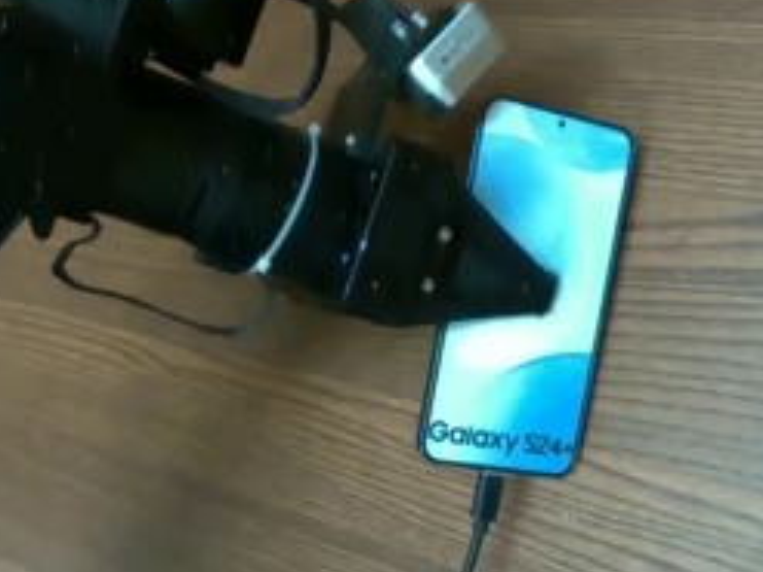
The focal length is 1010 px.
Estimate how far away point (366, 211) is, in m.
0.375
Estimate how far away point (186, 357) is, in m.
0.583
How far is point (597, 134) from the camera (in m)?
0.453
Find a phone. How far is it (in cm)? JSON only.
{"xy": [554, 159], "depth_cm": 45.4}
